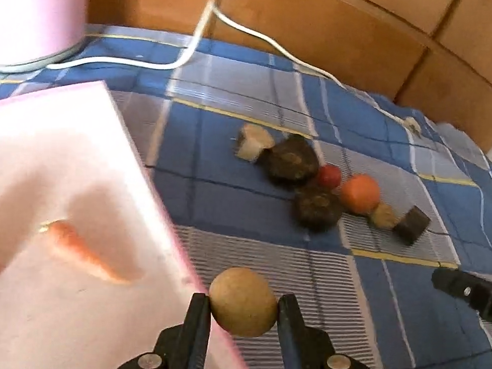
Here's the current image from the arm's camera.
If you sort the round tan-brown fruit seen at (x=243, y=308) and the orange carrot by negative x ascending, which is at index 0, the round tan-brown fruit seen at (x=243, y=308) or the orange carrot?
A) the round tan-brown fruit B) the orange carrot
A
Seen from the camera, which direction should I sweep my arm to get from the orange carrot over to the round tan-brown fruit seen at (x=243, y=308): right or left?
A) left B) right
B
Someone directly behind the camera, looking where it looks, wants to face the shallow pink square tray seen at (x=139, y=172). Should they turn right or left?
A) left B) right
A
If the shallow pink square tray seen at (x=139, y=172) were knocked straight sideways toward the farther of the photo's left and right edges, which edge would it head for, left or right?
A) right B) left
A
